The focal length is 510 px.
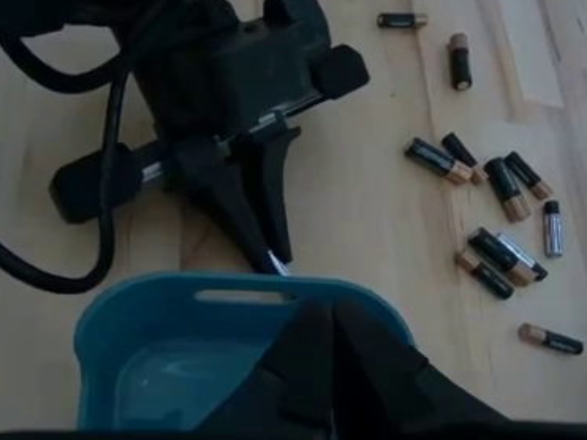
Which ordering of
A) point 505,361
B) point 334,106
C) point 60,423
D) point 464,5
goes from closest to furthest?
point 60,423 < point 505,361 < point 334,106 < point 464,5

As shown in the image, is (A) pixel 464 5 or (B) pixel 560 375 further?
(A) pixel 464 5

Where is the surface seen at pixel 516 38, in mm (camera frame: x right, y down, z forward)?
(197, -161, 468)

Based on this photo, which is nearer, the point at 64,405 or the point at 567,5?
the point at 64,405

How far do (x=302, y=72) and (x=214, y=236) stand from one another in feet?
0.38

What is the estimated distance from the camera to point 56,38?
325 millimetres

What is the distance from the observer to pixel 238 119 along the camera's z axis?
238 mm

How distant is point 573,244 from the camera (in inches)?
15.48

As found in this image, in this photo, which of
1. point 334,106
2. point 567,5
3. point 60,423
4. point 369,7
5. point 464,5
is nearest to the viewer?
point 60,423

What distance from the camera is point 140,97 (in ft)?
1.07

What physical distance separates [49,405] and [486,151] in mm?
341

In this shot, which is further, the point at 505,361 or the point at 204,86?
the point at 505,361

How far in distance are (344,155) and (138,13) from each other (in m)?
0.17

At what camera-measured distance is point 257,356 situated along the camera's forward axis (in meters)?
0.28

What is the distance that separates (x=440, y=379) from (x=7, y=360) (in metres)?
0.24

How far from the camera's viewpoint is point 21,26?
0.615 ft

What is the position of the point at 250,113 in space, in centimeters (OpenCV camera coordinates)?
(-2.0, -4.9, 23.6)

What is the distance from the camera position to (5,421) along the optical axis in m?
0.24

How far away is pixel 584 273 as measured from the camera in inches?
15.16

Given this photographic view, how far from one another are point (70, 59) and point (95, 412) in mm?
219

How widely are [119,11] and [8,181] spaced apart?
0.12 metres

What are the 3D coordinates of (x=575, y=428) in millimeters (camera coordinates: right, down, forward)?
(20, 15, 37)

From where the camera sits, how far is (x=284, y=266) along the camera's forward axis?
1.006ft
